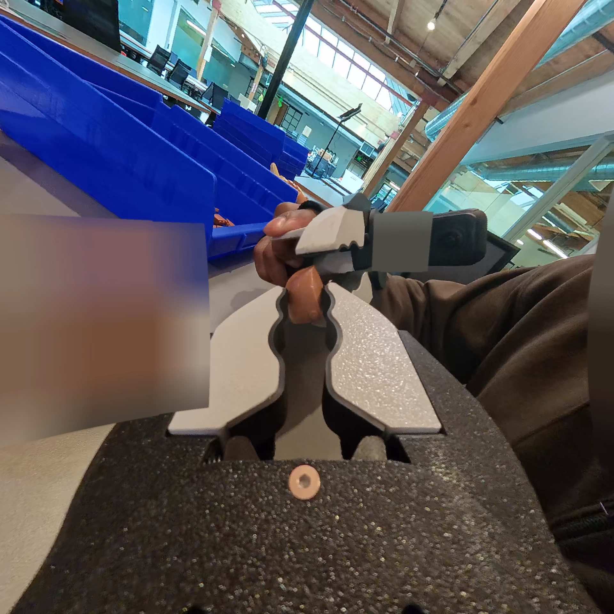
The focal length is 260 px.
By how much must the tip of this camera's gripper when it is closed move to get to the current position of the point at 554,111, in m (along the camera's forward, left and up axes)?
(2.976, -3.004, 2.363)

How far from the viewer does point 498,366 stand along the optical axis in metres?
0.30

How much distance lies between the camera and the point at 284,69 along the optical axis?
1300 mm

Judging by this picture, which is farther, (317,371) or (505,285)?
(505,285)

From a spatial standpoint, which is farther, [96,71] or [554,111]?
[554,111]

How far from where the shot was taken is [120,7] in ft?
14.78

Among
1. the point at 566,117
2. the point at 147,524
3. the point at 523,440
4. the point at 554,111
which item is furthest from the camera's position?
the point at 554,111

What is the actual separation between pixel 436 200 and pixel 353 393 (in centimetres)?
557.7

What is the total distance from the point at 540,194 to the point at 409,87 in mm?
3096

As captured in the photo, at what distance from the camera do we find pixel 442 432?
0.06 metres

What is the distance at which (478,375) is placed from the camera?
1.031 ft

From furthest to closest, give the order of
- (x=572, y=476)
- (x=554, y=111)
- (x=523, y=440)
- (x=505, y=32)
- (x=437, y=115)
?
(x=437, y=115)
(x=505, y=32)
(x=554, y=111)
(x=523, y=440)
(x=572, y=476)

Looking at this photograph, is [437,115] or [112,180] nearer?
[112,180]

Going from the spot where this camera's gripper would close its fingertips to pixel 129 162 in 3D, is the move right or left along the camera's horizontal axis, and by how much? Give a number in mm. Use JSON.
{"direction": "left", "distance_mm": 164}

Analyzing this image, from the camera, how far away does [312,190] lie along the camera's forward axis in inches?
66.96

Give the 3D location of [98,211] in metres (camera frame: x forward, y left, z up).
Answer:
(0.267, 0.217, 0.099)

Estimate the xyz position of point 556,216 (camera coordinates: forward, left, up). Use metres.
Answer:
(4.360, -4.225, 1.535)

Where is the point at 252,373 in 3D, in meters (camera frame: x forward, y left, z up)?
(0.078, 0.016, -0.020)

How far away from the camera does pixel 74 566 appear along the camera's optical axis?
1.68 inches

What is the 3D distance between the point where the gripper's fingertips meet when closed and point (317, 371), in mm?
138

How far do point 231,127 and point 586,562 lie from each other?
1.20m

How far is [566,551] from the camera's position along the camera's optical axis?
0.578ft

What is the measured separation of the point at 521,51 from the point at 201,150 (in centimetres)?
183.6

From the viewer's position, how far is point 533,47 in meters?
1.28

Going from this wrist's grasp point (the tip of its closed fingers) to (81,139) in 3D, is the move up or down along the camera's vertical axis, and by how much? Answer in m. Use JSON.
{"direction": "up", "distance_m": 0.152}

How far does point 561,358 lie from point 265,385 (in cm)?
29.9

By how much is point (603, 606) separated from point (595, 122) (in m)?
3.87
